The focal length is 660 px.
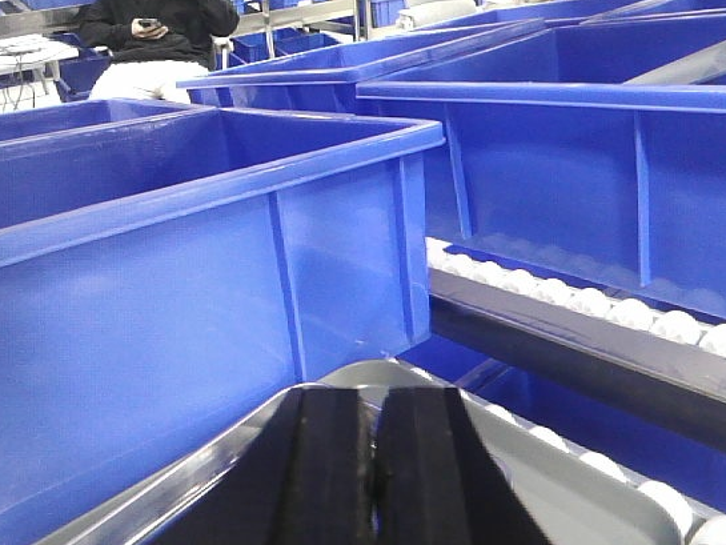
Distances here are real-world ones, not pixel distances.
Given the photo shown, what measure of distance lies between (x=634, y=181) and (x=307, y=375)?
11.29 inches

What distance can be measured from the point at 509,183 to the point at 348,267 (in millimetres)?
219

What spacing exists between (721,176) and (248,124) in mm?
444

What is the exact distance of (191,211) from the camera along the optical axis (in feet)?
1.140

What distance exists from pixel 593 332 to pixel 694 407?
0.096 meters

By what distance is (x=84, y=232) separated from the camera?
0.310 meters

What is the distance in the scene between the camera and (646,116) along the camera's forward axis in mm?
469

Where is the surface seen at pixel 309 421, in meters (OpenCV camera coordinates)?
(-0.008, 0.022, 0.100)

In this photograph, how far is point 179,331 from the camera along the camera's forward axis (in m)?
0.379

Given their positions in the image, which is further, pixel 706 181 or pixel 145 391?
pixel 706 181

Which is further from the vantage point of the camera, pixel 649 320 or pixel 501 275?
pixel 501 275

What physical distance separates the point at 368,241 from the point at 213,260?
0.125 m

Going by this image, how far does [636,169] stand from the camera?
1.631 ft

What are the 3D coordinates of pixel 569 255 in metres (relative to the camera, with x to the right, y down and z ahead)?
(0.183, -0.015, 0.583)

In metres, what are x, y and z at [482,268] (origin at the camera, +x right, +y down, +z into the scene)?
(0.119, -0.004, 0.653)

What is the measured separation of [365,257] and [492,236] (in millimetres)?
228

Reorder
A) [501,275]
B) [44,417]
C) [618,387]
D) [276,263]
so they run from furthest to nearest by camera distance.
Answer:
[501,275]
[618,387]
[276,263]
[44,417]

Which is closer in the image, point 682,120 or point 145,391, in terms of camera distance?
point 145,391

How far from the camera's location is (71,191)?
0.677 metres

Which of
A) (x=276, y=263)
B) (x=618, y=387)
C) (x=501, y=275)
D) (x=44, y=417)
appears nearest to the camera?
(x=44, y=417)

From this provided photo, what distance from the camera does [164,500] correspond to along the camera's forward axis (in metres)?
0.379

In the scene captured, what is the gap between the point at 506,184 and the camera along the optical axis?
60.3cm

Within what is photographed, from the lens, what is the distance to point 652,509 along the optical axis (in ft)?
1.076
